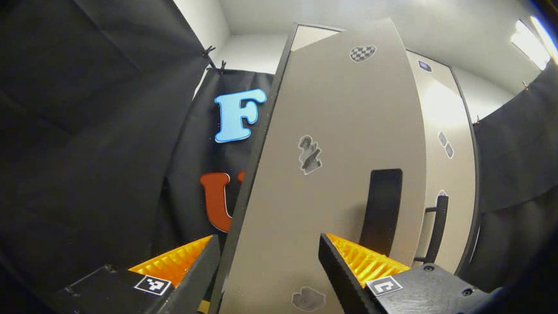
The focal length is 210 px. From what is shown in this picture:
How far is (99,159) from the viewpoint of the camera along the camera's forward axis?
1.628 feet

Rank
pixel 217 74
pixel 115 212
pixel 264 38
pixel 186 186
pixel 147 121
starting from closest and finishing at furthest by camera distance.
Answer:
1. pixel 115 212
2. pixel 147 121
3. pixel 186 186
4. pixel 217 74
5. pixel 264 38

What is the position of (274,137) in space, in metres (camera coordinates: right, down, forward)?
(-0.008, -0.039, 0.361)

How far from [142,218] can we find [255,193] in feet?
2.336

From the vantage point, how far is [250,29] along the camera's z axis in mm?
1996

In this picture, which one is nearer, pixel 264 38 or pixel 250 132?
pixel 250 132

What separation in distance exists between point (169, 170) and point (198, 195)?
0.198 meters

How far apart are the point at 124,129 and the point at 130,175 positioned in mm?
206

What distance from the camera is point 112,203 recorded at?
55.2cm

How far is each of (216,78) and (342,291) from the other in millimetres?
1280

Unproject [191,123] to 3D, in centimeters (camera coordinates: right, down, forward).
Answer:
(-45.5, -19.6, 98.7)

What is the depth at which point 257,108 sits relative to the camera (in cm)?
106.1

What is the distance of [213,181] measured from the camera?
0.912 m

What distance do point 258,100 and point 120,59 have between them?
2.406ft

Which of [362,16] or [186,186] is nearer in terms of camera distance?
[186,186]

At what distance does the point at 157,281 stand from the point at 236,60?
2.238 meters

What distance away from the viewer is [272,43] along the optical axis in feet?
6.416

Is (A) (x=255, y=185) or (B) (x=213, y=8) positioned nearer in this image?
(A) (x=255, y=185)

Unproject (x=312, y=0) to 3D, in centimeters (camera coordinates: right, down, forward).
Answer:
(35.5, -173.7, 144.1)

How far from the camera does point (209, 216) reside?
2.868 feet

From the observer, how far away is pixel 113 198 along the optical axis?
21.92 inches

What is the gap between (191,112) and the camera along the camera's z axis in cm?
100.9

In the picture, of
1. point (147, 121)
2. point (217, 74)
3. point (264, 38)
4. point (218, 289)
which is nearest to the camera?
point (218, 289)
